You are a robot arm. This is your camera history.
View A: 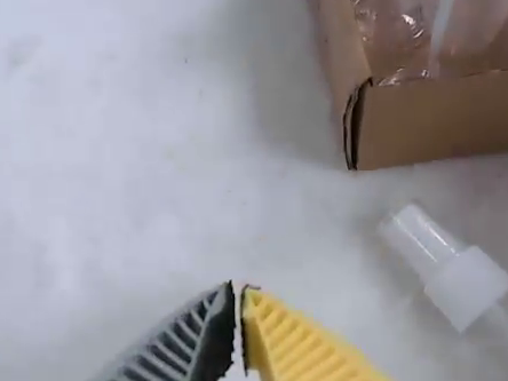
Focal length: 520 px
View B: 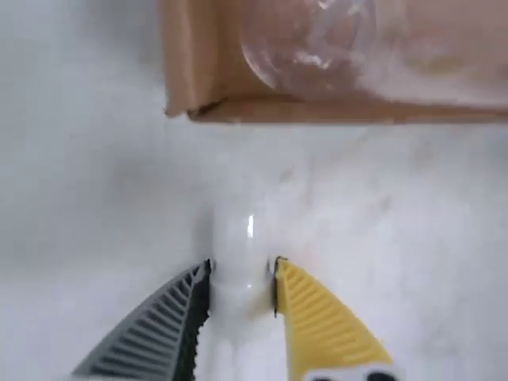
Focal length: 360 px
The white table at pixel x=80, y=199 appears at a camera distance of 4.8 inches.
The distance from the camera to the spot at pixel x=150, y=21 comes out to 4.2 inches.
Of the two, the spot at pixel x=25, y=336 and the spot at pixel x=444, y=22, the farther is the spot at pixel x=25, y=336.
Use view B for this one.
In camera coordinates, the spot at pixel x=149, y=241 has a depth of 5.0 inches.
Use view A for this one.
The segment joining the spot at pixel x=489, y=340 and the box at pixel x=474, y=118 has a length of 2.8 inches.
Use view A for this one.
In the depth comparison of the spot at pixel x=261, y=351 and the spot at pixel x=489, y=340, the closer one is the spot at pixel x=261, y=351.
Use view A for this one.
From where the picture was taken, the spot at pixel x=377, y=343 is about 6.5 inches away.
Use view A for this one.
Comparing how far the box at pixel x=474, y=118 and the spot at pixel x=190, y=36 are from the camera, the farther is the spot at pixel x=190, y=36.
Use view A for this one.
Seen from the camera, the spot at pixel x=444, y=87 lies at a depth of 5.9 inches.
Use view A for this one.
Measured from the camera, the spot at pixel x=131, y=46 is 9.3 inches away.
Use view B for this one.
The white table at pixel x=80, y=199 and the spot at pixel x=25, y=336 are 2.5 inches apart.
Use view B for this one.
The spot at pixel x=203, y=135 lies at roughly 4.6 inches from the camera.
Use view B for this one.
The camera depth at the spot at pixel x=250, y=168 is 4.7 inches.
